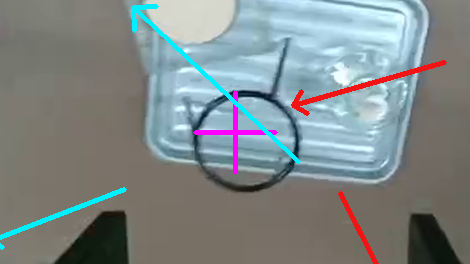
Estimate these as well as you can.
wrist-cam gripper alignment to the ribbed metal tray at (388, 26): 0.093 meters right / 0.046 meters up
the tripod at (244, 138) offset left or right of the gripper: 0.050 meters left
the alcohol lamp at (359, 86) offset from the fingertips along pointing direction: 0.336 meters
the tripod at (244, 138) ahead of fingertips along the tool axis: 0.333 meters
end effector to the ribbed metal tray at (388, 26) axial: 0.332 meters
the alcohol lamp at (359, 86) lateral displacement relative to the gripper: 0.066 meters right
